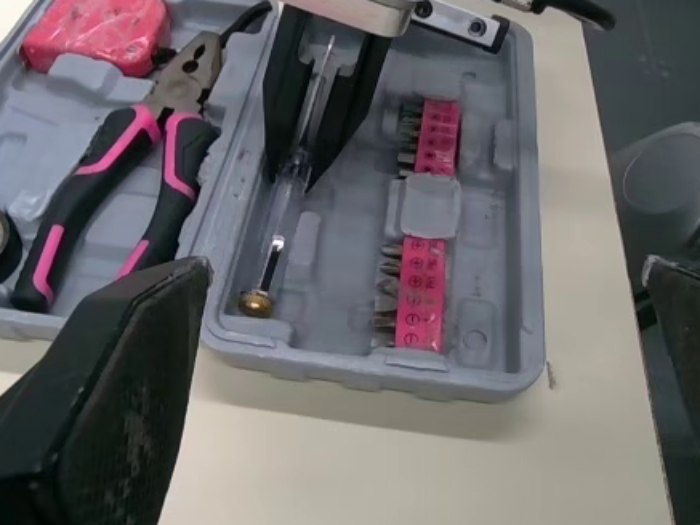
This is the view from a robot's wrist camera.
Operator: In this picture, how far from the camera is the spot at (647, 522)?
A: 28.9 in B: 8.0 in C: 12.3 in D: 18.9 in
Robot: B
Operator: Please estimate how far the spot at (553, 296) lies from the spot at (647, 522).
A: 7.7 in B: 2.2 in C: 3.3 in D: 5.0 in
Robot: C
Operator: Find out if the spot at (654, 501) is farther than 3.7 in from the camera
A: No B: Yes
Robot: B
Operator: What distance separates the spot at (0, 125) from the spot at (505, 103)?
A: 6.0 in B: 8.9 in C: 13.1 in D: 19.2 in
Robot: B
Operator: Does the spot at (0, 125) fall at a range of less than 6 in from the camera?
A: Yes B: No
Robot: B
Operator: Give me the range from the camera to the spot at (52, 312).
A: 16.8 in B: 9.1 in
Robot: B
